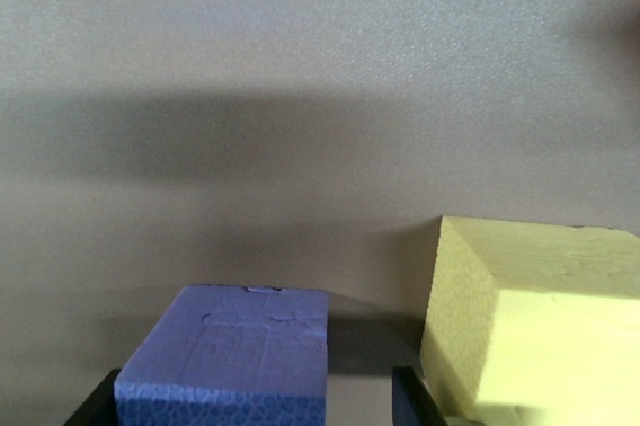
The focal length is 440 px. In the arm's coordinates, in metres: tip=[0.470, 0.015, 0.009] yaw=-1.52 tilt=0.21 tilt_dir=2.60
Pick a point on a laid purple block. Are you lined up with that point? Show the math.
Laid purple block: at (221, 391)
Spot straight below the gripper: (264, 372)
Gap right in the image: about -0.003 m
Gap up in the image: about 0.028 m, ignoring height (the point only appears below the landing spot because of the viewpoint)
Image right, in the arm's axes = (cos(yaw), sin(yaw)) = (cos(-1.52), sin(-1.52)) = (0.051, -0.999)
Image up, in the arm's axes = (-sin(yaw), cos(yaw)) = (0.999, 0.051)
Move = gap right * image right + gap up * image up = -0.003 * (0.051, -0.999) + 0.028 * (0.999, 0.051) = (0.028, 0.004) m
New position = tip + move = (0.470, 0.015) + (0.028, 0.004) = (0.498, 0.019) m
Length of the move = sqrt(0.028^2 + 0.004^2) = 0.028 m
Lined up (within 0.02 m)? 0.028 >= 0.02, so no
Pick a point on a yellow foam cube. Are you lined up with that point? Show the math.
Yellow foam cube: at (536, 342)
Spot straight below the gripper: (264, 372)
Gap right in the image: about 0.072 m
Gap up in the image: about 0.046 m
Image right, in the arm's axes = (cos(yaw), sin(yaw)) = (cos(-1.52), sin(-1.52)) = (0.051, -0.999)
Image up, in the arm's axes = (-sin(yaw), cos(yaw)) = (0.999, 0.051)
Move = gap right * image right + gap up * image up = 0.072 * (0.051, -0.999) + 0.046 * (0.999, 0.051) = (0.050, -0.070) m
New position = tip + move = (0.470, 0.015) + (0.050, -0.070) = (0.520, -0.055) m
Length of the move = sqrt(0.050^2 + (-0.070)^2) = 0.086 m
Lined up (within 0.02 m)? 0.086 >= 0.02, so no
